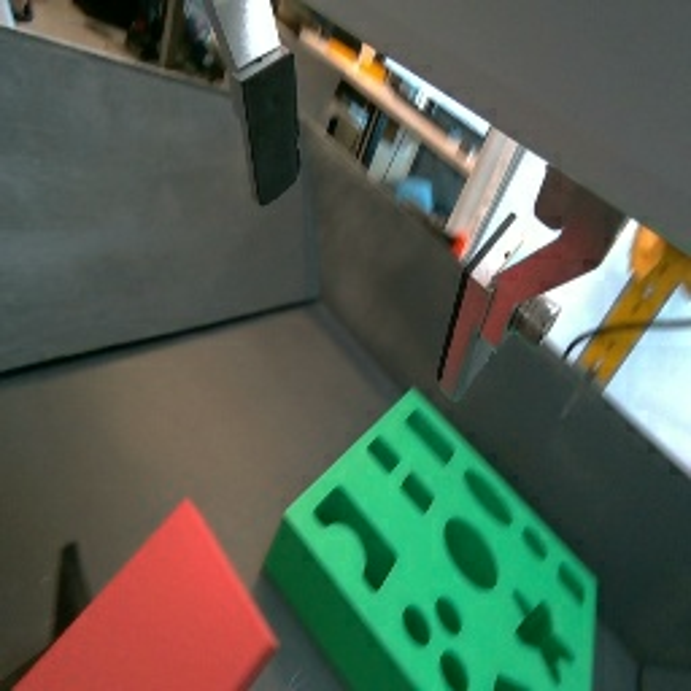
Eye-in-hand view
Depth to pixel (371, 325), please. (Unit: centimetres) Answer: 58.7 centimetres
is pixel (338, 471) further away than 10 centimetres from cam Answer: yep
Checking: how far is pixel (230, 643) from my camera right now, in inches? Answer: 6.6 inches
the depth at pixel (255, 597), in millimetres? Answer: 303 millimetres
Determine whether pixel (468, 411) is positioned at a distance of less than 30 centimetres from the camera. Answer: nope
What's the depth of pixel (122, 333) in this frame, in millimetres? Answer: 388 millimetres
